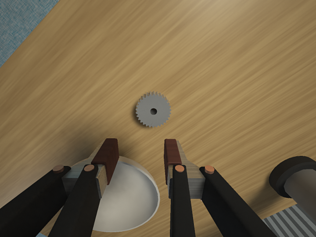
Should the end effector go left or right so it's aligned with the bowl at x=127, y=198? left
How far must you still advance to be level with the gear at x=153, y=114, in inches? about 3.9 in
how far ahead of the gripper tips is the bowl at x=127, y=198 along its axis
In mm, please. about 111 mm
